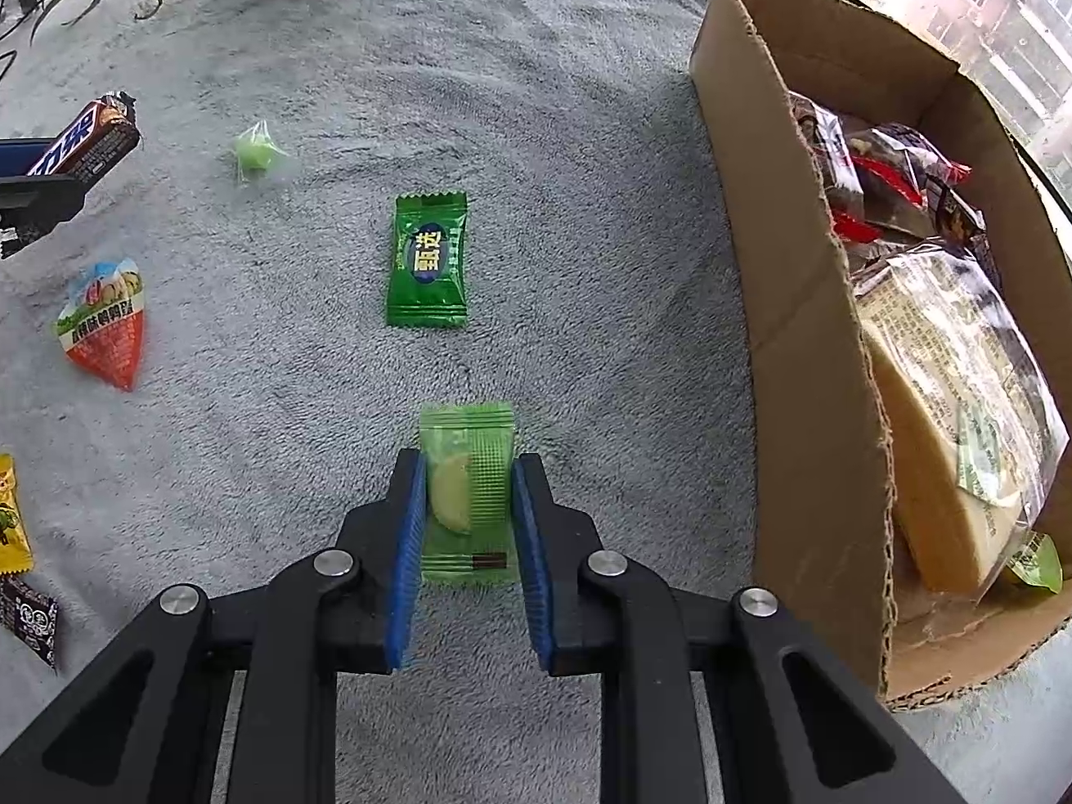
How wide should I open the fingers to get around the dark green packet seen at (425, 297)?
22mm
please estimate depth for the dark green packet seen at (425, 297)
154mm
